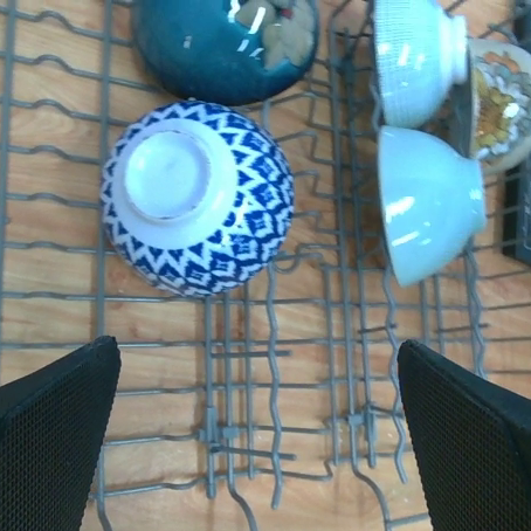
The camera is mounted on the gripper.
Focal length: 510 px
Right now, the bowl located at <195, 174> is 0.131 m from the gripper tips.
